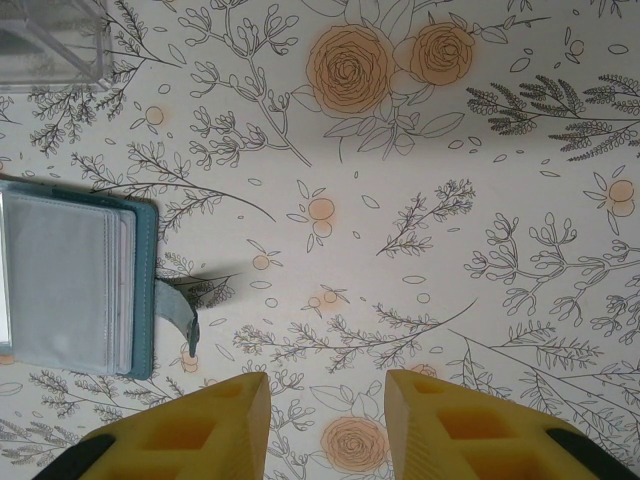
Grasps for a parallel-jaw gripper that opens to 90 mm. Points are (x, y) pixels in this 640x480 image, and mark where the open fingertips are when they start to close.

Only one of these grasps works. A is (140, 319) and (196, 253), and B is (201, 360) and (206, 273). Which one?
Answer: B

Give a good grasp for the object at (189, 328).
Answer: [[181, 358], [191, 267]]

